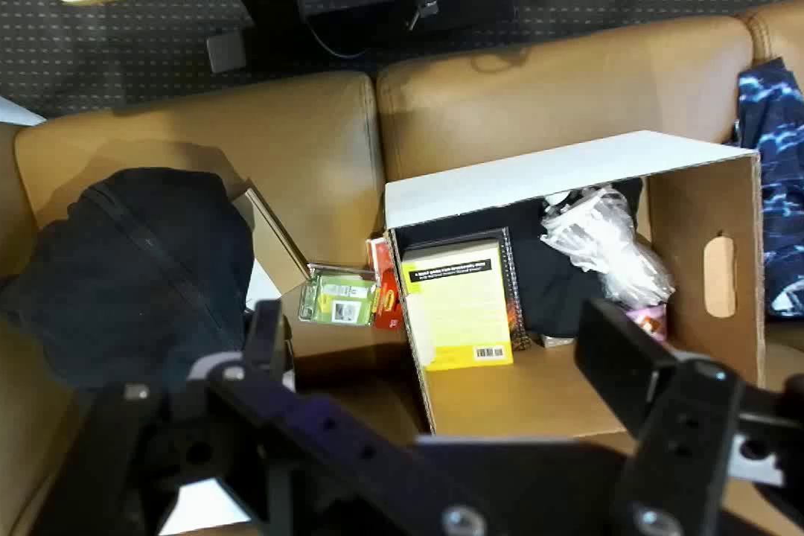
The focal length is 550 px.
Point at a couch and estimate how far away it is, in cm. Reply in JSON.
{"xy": [560, 83], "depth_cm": 81.3}
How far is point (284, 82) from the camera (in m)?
0.866
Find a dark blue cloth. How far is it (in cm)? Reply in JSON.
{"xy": [779, 189], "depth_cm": 80.2}
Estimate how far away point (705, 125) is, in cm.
81.5
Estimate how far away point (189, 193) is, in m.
0.719
